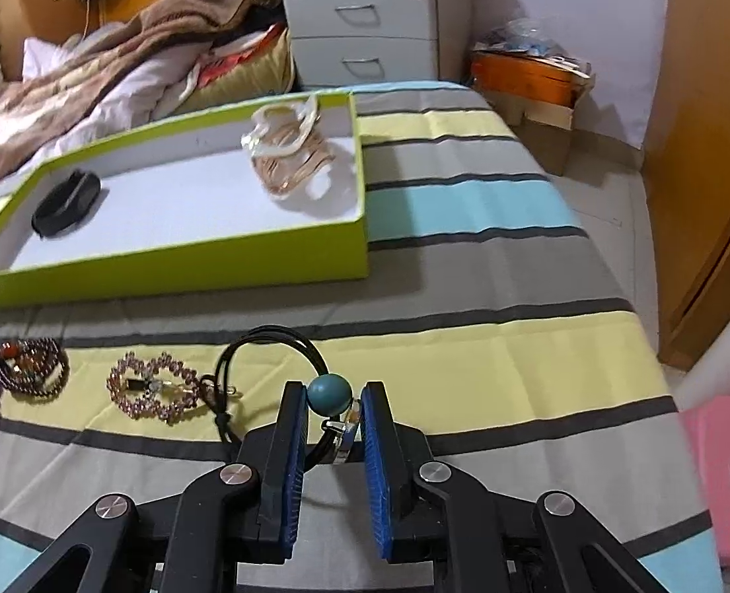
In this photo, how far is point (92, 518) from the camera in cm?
5.4

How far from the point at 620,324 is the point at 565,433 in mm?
61

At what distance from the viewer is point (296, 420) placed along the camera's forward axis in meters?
0.096

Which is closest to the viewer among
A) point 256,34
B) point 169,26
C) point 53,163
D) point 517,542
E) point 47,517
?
point 517,542

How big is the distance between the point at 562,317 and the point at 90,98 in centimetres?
96.7

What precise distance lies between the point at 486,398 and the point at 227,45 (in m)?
1.062

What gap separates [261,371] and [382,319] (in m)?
0.053

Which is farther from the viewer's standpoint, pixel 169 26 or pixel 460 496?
pixel 169 26

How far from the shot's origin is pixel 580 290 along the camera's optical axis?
0.169 m

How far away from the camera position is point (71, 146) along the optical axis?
20.10 inches

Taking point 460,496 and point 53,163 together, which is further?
point 53,163

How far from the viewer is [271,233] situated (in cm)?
15.8

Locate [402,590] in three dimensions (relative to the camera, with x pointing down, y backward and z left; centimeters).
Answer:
(8.8, -9.9, -1.3)

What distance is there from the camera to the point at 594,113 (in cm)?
108.3

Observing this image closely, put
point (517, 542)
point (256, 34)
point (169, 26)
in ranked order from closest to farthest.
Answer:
point (517, 542) → point (169, 26) → point (256, 34)

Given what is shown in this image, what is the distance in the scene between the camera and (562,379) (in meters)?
0.142

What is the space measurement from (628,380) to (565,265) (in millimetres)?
65

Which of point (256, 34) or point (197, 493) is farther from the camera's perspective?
point (256, 34)

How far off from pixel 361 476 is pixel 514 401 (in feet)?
0.199

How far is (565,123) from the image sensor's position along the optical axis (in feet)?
3.011

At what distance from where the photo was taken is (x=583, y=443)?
124 millimetres

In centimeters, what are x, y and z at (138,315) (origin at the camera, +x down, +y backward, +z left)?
(0.9, -17.7, 11.1)

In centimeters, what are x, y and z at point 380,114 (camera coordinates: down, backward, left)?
(-14.2, -29.7, -1.4)
